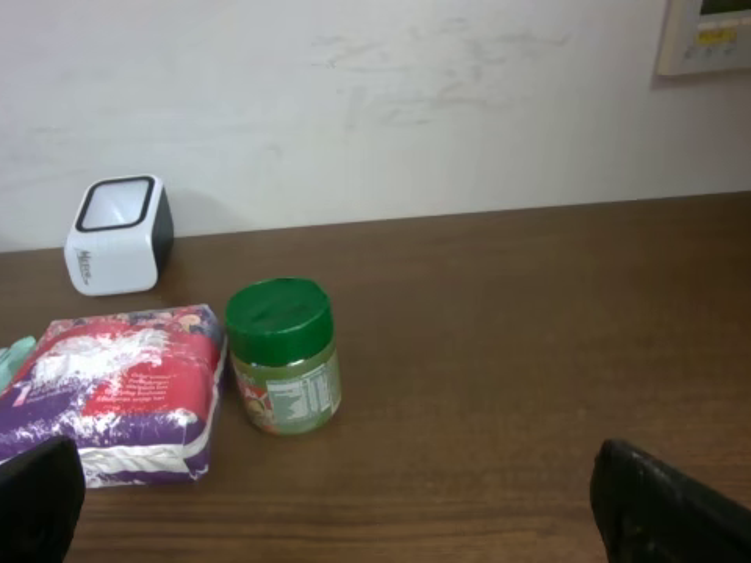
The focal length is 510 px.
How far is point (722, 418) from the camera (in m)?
0.310
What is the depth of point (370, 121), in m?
0.571
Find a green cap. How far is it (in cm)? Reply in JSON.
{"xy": [279, 315], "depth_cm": 30.5}
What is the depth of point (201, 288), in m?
0.523
